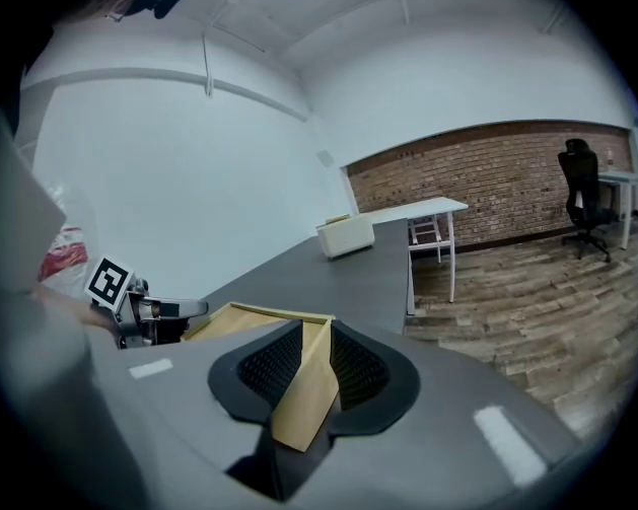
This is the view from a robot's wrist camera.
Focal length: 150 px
Estimate the distance between the camera and point (x=258, y=290). -> 51.4 centimeters
Which sits closer to the camera, point (x=378, y=281) or point (x=406, y=128), in this frame? -> Point (x=378, y=281)
Is point (x=209, y=280) further back in the scene than point (x=399, y=177)? True or false? -> False
i need the depth for point (x=387, y=247) -> 50.8 centimeters
How much distance lies between point (x=209, y=280) and point (x=385, y=204), point to point? -> 189.9 centimeters
